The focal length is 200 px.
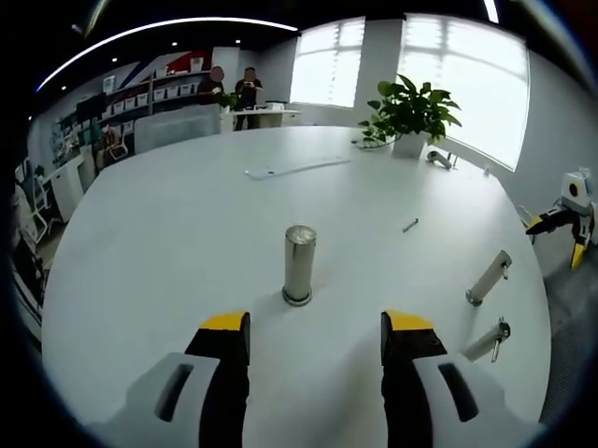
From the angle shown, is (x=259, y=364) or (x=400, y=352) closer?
(x=400, y=352)

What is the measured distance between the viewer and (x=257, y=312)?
14.2cm

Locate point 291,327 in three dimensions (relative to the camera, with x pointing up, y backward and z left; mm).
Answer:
(-74, -135, 16)

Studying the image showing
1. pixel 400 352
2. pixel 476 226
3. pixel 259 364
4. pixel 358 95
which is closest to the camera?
pixel 400 352

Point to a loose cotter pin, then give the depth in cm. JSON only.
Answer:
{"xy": [409, 226], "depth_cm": 26.4}

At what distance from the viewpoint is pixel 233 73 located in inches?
137.79

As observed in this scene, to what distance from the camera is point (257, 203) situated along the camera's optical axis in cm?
27.6

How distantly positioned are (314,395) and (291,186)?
301 mm

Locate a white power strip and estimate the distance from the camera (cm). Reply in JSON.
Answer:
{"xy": [294, 168], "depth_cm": 40.8}

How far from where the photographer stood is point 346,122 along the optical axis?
2802mm

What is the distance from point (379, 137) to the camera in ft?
2.047

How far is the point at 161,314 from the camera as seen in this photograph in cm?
11.9

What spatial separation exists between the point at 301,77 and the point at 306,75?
158 mm

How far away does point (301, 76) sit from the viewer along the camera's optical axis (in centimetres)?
306.3

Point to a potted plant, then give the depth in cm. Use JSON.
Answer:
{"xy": [411, 111], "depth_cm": 61.2}

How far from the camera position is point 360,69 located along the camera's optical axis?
7.041ft

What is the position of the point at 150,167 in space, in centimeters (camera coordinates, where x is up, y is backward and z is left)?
(16.7, -39.1, 44.3)

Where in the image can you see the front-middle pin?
[490,277]

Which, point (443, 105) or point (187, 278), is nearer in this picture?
point (187, 278)

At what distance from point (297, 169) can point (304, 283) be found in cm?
31.3

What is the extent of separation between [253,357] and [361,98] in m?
3.082
